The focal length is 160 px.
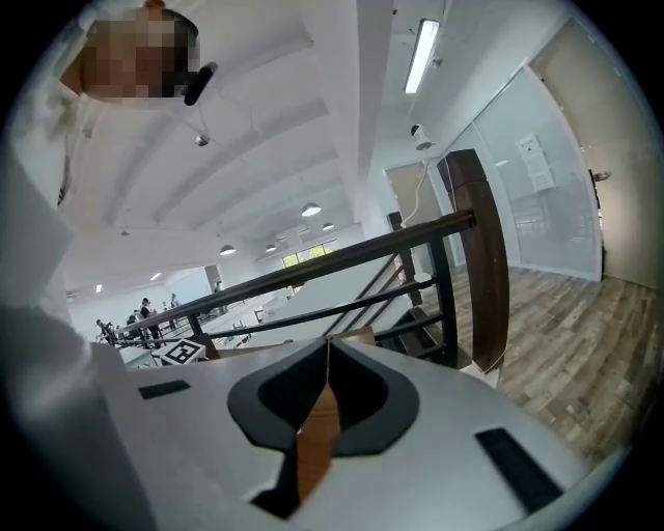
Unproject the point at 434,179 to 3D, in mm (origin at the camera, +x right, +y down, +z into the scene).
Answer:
(2134, -1717, 2672)

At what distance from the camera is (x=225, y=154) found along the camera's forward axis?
2547 mm

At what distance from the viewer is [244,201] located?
4464 millimetres

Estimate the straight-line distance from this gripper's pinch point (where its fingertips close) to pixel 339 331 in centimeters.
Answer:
231.0

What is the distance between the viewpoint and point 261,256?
20.184 feet

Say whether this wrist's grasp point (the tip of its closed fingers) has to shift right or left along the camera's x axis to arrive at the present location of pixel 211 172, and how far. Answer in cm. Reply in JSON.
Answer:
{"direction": "left", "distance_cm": 276.6}

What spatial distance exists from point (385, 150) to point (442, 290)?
332.9 centimetres

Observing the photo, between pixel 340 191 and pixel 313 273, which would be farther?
pixel 340 191

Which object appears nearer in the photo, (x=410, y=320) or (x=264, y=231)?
(x=410, y=320)

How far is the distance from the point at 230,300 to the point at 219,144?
330.9cm

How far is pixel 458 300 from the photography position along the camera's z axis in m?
1.665

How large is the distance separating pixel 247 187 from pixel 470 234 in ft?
16.181

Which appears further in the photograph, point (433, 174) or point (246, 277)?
point (246, 277)

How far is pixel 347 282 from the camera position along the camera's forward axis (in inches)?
85.95

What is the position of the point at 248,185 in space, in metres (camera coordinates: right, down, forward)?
(-2.302, -2.190, 3.849)

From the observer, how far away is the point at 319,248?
20.235ft

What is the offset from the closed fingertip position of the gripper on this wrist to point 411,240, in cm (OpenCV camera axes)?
(32.6, -14.4, 47.0)

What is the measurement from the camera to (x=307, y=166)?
13.069 feet

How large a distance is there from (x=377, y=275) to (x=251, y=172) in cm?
389.4

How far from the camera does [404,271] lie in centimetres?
192.4

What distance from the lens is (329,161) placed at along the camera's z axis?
404.6cm

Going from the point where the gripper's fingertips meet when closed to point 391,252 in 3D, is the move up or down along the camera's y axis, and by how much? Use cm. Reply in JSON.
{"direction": "up", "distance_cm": 9.5}

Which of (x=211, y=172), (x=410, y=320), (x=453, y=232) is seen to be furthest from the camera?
(x=211, y=172)

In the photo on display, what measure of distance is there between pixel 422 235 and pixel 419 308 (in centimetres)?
167.0

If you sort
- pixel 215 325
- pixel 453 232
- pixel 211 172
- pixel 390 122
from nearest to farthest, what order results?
pixel 453 232 < pixel 390 122 < pixel 211 172 < pixel 215 325

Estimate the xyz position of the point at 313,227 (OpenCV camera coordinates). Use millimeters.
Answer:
(-662, -1400, 6072)

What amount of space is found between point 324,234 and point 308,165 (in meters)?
2.693
